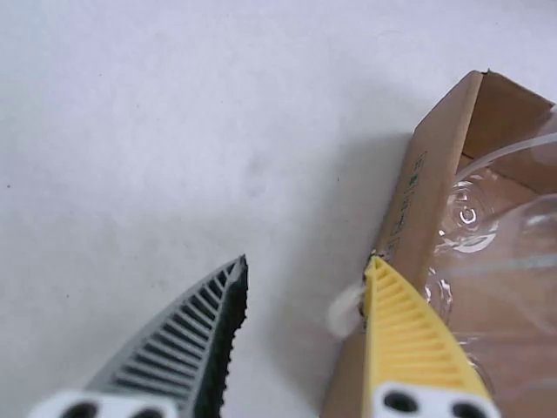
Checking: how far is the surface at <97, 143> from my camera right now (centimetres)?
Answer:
18.8 cm
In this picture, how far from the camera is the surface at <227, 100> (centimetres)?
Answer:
20.6 cm
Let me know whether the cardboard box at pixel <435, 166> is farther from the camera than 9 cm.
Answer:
yes
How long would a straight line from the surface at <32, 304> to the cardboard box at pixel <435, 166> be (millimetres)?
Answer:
174 mm
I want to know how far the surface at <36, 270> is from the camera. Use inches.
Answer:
6.5 in
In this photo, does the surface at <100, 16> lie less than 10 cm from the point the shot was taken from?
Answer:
no
